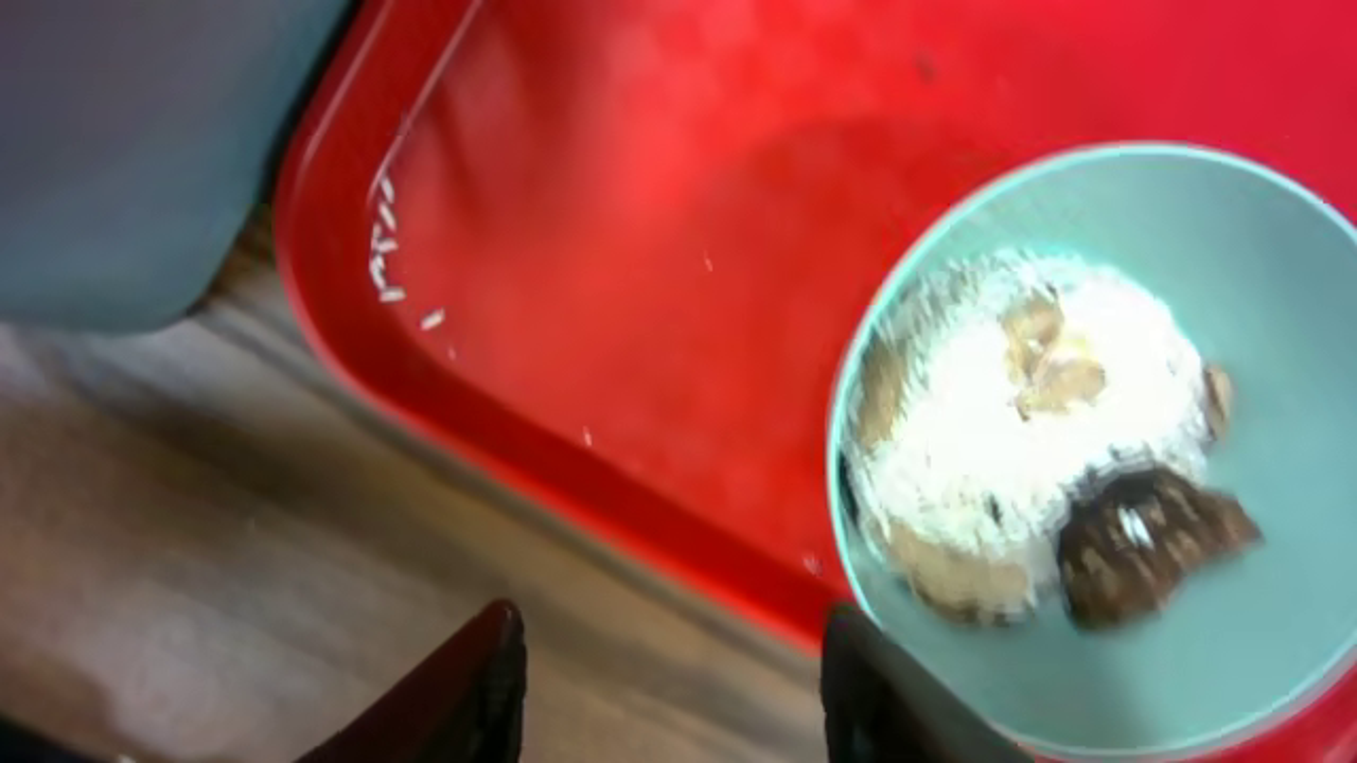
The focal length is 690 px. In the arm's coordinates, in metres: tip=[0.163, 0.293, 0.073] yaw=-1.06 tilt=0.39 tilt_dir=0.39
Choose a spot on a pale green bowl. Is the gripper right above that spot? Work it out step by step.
Pale green bowl: pixel (1232, 242)
Going straight down, the gripper lands at: (656, 504)
Gap right in the image ≈ 0.136 m
Gap up in the image ≈ 0.066 m
Image right, in the arm's axes = (cos(yaw), sin(yaw)) = (cos(-1.06), sin(-1.06)) = (0.489, -0.872)
Image up, in the arm's axes = (-sin(yaw), cos(yaw)) = (0.872, 0.489)
Move = gap right × image right + gap up × image up = 0.136 × (0.489, -0.872) + 0.066 × (0.872, 0.489) = (0.124, -0.086) m
New position = tip + move = (0.163, 0.293) + (0.124, -0.086) = (0.287, 0.207) m
Length of the move = √(0.124² + (-0.086)²) = 0.151 m
Lined up (within 0.02 m)? 0.151 ≥ 0.02, so no
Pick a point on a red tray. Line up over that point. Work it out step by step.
Red tray: pixel (662, 170)
Going straight down, the gripper lands at: (656, 504)
Gap right in the image ≈ 0.001 m
Gap up in the image ≈ 0.085 m
Image right, in the arm's axes = (cos(yaw), sin(yaw)) = (cos(-1.06), sin(-1.06)) = (0.489, -0.872)
Image up, in the arm's axes = (-sin(yaw), cos(yaw)) = (0.872, 0.489)
Move = gap right × image right + gap up × image up = 0.001 × (0.489, -0.872) + 0.085 × (0.872, 0.489) = (0.075, 0.041) m
New position = tip + move = (0.163, 0.293) + (0.075, 0.041) = (0.238, 0.334) m
Length of the move = √(0.075² + 0.041²) = 0.085 m
Lined up already (within 0.02 m)? 0.085 ≥ 0.02, so no
